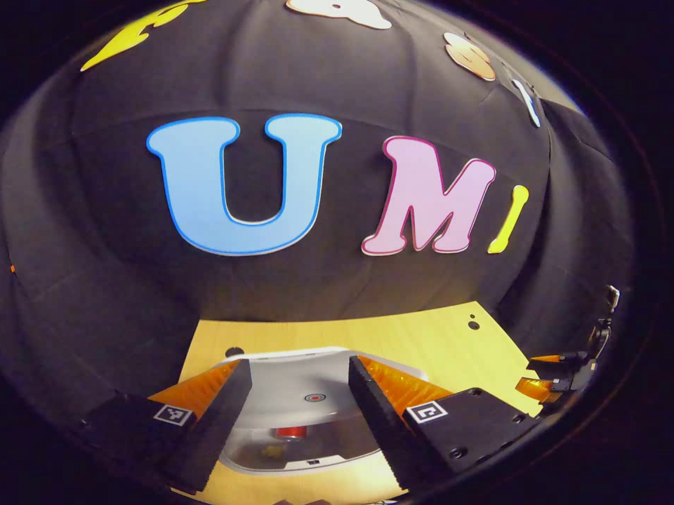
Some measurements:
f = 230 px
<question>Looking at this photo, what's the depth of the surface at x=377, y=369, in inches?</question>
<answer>5.1</answer>
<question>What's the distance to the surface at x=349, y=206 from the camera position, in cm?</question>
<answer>44.0</answer>
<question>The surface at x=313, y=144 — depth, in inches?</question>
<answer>13.5</answer>
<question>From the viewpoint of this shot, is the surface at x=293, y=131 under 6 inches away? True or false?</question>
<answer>False</answer>
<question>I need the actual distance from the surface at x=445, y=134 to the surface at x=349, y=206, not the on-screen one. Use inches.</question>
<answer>11.4</answer>
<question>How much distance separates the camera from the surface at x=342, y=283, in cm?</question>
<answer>57.5</answer>
